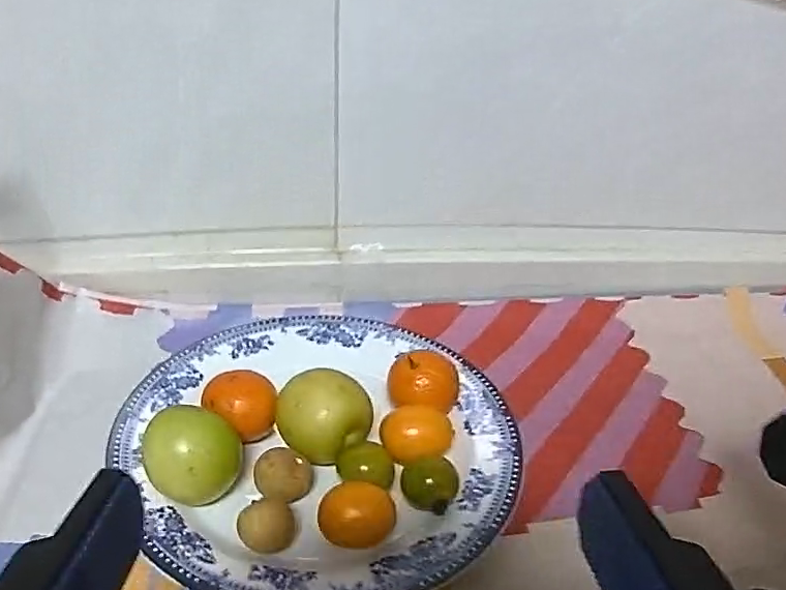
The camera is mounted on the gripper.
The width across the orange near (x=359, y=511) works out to four centimetres.
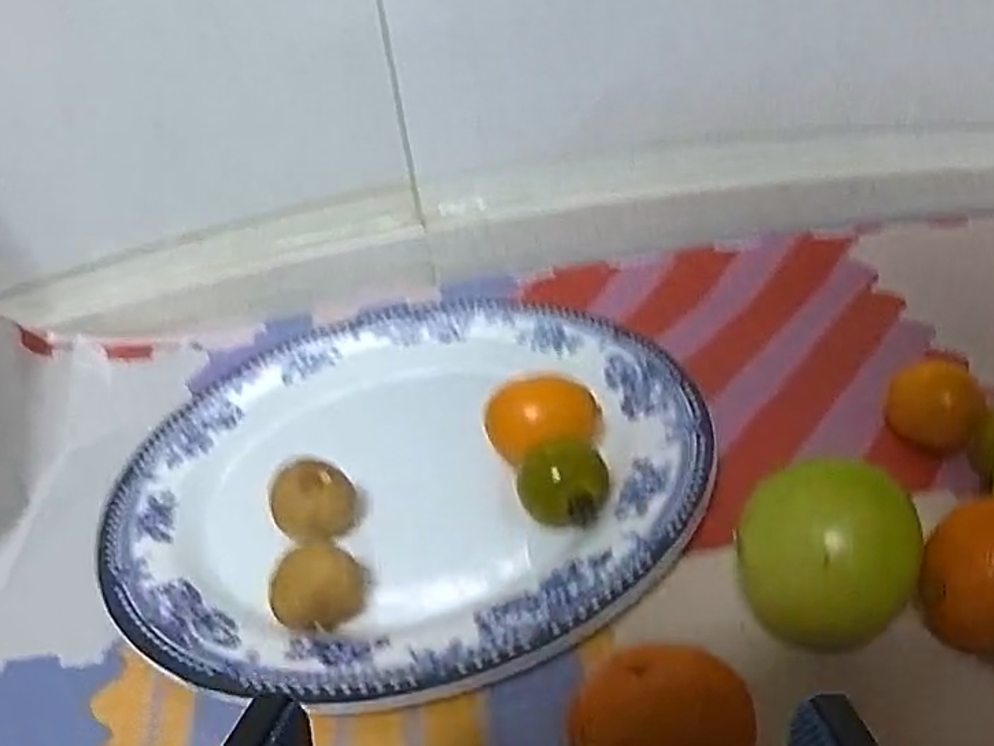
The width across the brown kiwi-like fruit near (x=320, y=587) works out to three centimetres.
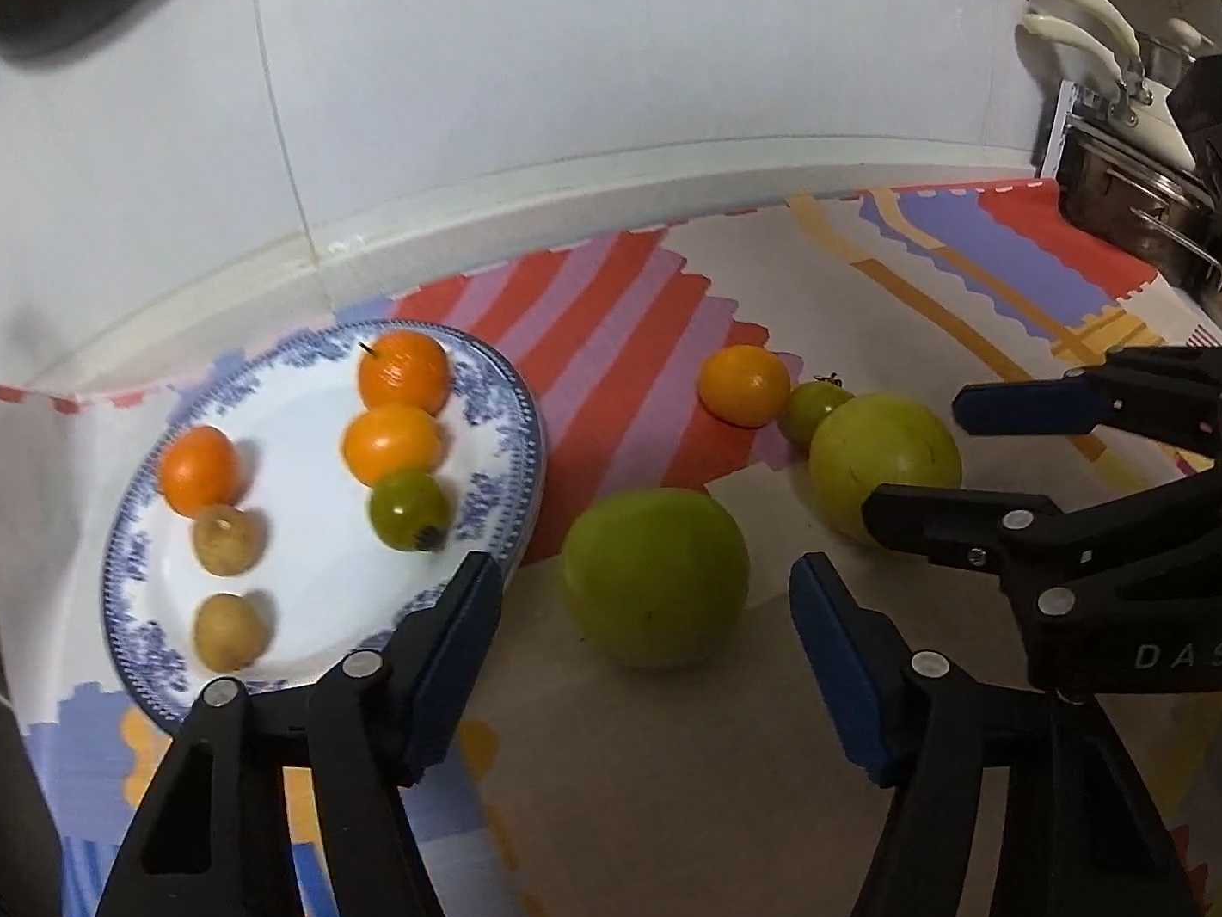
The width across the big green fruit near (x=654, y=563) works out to five centimetres.
